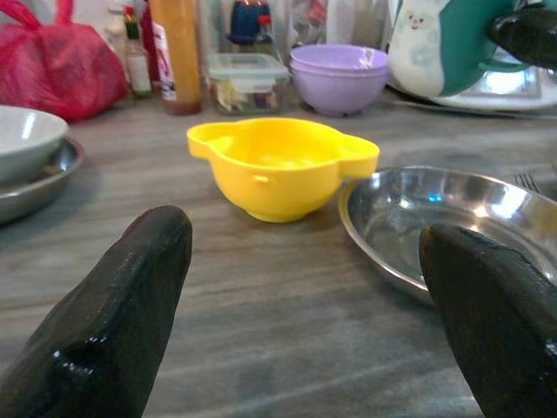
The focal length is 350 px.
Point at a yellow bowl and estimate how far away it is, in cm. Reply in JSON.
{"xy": [306, 169], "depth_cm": 22.5}
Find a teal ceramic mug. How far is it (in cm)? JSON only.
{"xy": [441, 51], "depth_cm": 24.3}
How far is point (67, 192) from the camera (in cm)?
30.2
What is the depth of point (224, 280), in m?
0.22
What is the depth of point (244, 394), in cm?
15.6
